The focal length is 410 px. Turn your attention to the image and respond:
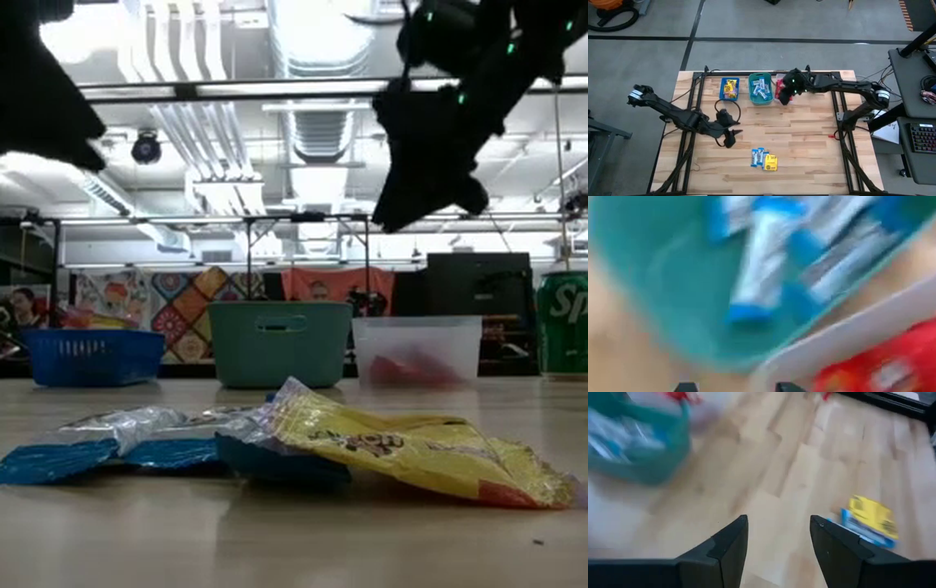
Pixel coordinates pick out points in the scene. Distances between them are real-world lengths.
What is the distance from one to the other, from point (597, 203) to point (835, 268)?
15.1 cm

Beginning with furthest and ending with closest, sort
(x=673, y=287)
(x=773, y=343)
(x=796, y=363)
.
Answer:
(x=673, y=287)
(x=773, y=343)
(x=796, y=363)

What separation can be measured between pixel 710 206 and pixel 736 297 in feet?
0.26

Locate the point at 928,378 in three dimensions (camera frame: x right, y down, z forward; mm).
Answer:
(83, 43, 216)

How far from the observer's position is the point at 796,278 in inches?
10.99

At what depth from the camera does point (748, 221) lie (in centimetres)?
29.3

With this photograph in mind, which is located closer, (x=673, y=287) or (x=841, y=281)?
(x=841, y=281)

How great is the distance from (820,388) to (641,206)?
160mm

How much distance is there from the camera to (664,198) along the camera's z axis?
0.28 m

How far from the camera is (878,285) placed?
28.3 centimetres

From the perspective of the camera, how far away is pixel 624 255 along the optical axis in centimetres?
26.2

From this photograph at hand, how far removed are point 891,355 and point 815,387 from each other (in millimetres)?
44

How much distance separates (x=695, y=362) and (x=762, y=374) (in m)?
0.09

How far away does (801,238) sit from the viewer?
0.28 metres

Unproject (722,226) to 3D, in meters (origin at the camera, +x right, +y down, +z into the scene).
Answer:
(-0.028, -0.047, 0.295)

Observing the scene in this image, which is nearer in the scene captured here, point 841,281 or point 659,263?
point 841,281

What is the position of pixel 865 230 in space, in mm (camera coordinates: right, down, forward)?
(65, -40, 281)

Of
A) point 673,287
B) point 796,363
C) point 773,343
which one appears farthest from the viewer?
point 673,287

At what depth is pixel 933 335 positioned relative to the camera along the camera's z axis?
222 mm

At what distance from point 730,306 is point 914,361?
120 mm

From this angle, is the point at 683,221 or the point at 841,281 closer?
the point at 841,281

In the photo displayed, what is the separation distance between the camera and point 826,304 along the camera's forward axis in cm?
26.8

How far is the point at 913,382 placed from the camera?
22.2 centimetres
